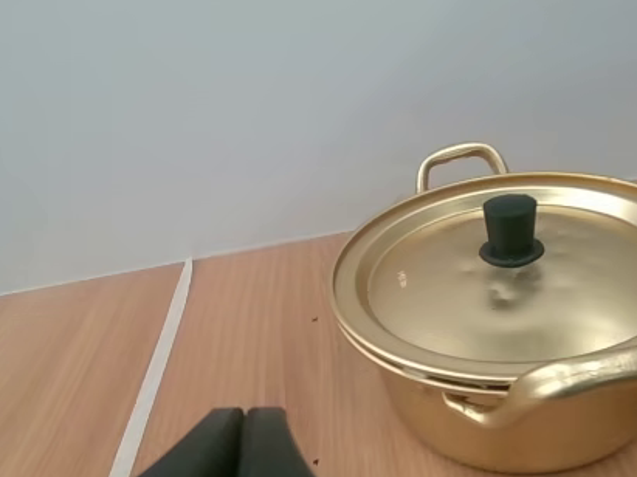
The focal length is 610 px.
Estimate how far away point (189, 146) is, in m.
0.46
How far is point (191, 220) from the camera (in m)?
0.49
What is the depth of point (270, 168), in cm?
46.5
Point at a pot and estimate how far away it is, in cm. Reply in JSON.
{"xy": [527, 336], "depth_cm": 23.3}
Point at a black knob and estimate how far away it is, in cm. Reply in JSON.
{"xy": [510, 229], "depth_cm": 25.7}
